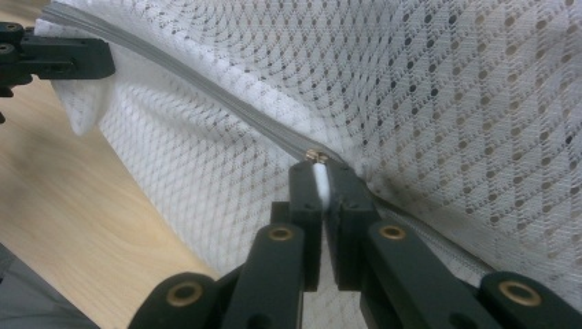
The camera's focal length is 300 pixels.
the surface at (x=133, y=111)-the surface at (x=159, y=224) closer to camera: The surface at (x=133, y=111)
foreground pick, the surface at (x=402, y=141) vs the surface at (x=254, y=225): The surface at (x=402, y=141)
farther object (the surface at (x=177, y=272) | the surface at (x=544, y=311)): The surface at (x=177, y=272)
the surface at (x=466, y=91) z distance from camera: 0.094 meters
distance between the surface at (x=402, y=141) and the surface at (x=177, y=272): 0.158 meters
